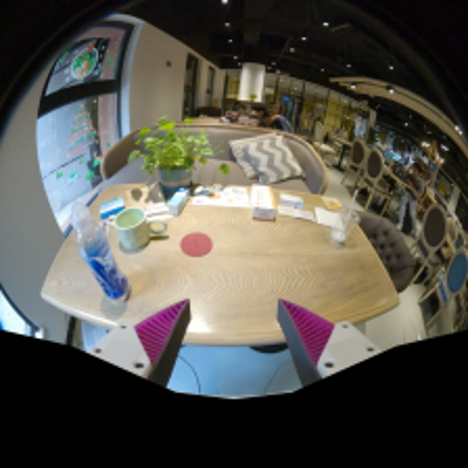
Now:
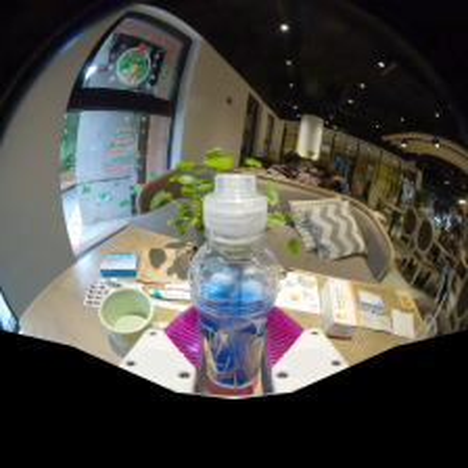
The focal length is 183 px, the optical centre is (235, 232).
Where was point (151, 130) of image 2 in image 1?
[101, 108]
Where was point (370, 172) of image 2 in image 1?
[319, 110]
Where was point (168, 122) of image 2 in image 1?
[114, 97]
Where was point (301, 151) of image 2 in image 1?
[244, 95]
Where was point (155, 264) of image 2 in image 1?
[136, 198]
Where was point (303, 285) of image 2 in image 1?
[237, 193]
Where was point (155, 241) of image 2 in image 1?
[131, 186]
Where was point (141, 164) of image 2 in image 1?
[97, 139]
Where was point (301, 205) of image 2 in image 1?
[240, 143]
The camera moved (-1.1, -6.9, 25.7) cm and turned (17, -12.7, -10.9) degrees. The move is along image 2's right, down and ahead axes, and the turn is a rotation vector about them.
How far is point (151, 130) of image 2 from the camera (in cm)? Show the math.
Match in image 1: (101, 108)
Lens distortion: too large to triangulate
Depth by eye ≈ 131.0 cm
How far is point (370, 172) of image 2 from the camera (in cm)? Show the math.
Match in image 1: (319, 110)
Lens distortion: too large to triangulate
Depth by eye ≈ 436.7 cm
